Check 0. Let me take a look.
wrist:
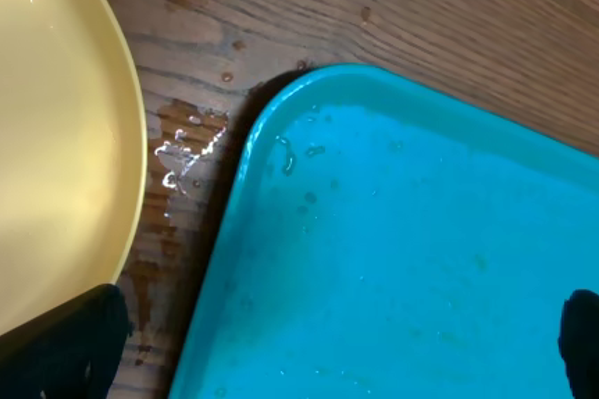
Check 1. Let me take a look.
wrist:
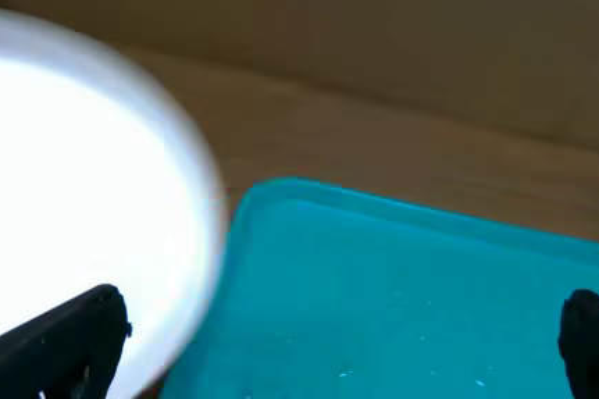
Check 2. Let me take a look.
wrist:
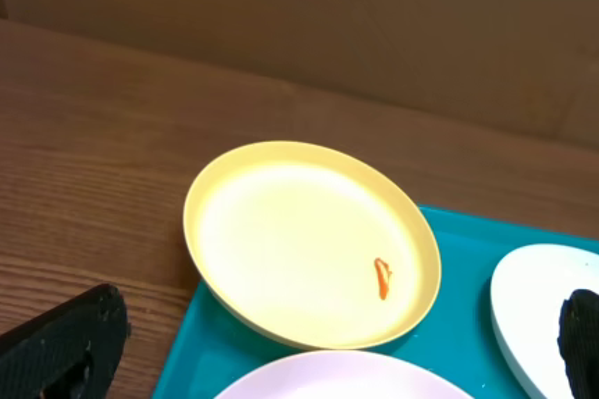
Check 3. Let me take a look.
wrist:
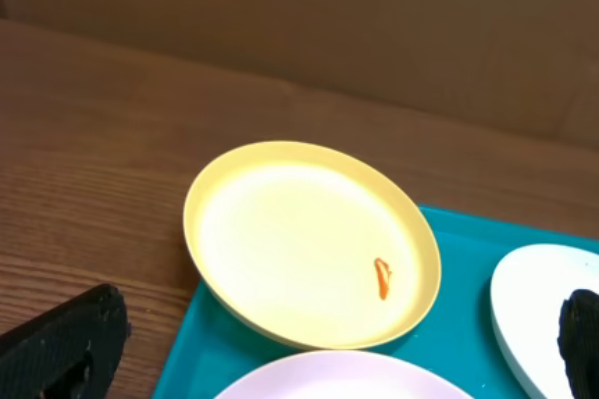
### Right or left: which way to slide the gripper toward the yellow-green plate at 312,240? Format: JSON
{"estimate": "left"}

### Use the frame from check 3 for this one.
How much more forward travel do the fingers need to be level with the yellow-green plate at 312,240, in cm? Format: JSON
{"estimate_cm": 20.3}

